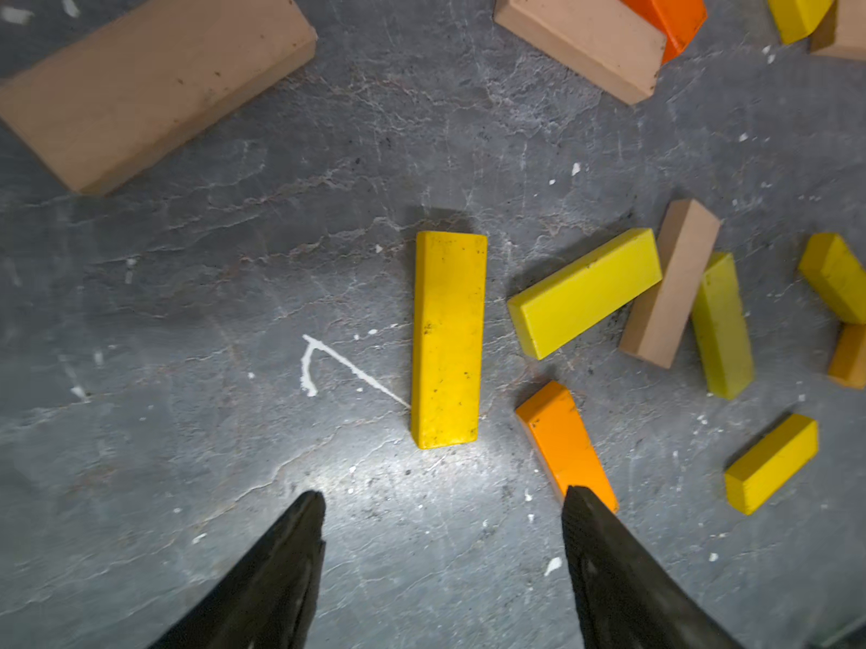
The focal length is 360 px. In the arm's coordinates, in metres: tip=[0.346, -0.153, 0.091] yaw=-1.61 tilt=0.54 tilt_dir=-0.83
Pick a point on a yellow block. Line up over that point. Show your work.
Yellow block: pixel (447, 339)
Where the gripper would land: (378, 413)
Offset right in the picture ~ 0.027 m
Offset up in the picture ~ 0.033 m
Picture right, in the arm's axes = (cos(yaw), sin(yaw)) = (cos(-1.61), sin(-1.61)) = (-0.039, -0.999)
Picture up, in the arm's axes = (-sin(yaw), cos(yaw)) = (0.999, -0.039)
Move = offset right * picture right + offset up * picture up = 0.027 * (-0.039, -0.999) + 0.033 * (0.999, -0.039) = (0.032, -0.028) m
Goal = tip + move = (0.346, -0.153) + (0.032, -0.028) = (0.378, -0.181) m
Length of the move = sqrt(0.032**2 + (-0.028)**2) = 0.043 m
Lined up to begin with (within 0.02 m)? 0.043 >= 0.02, so no
